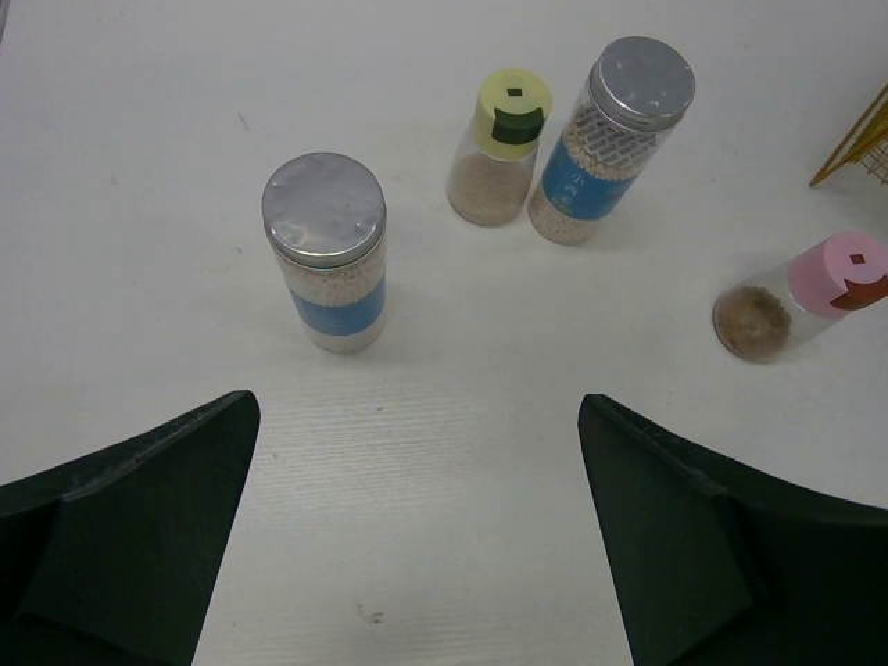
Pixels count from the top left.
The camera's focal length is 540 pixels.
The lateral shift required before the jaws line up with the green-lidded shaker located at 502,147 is 4.6 centimeters right.
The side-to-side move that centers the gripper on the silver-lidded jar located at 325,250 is 4.5 centimeters left.
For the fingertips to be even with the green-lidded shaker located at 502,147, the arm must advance 23.2 centimeters.
